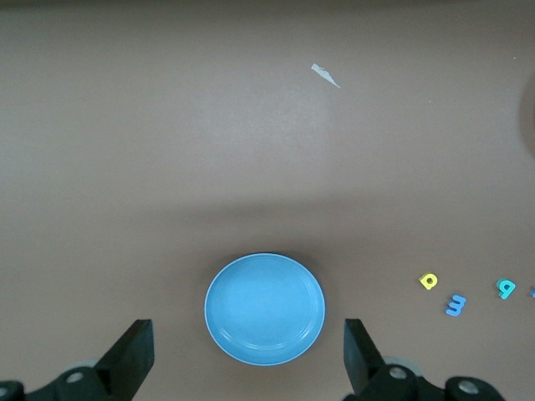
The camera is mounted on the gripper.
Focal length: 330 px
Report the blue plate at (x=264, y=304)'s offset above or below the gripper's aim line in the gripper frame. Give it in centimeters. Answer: 14.1 down
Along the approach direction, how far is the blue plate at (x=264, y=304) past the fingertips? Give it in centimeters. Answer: 37.4
